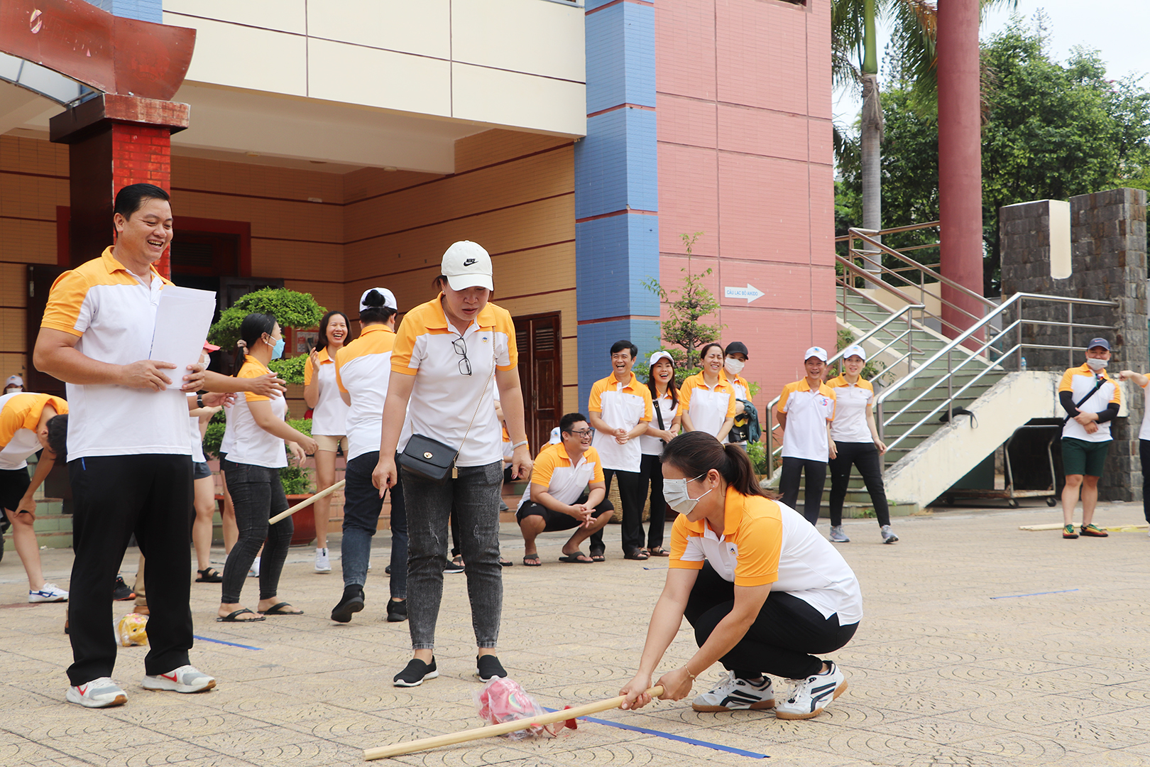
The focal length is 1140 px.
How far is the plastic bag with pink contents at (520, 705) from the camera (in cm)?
378.1
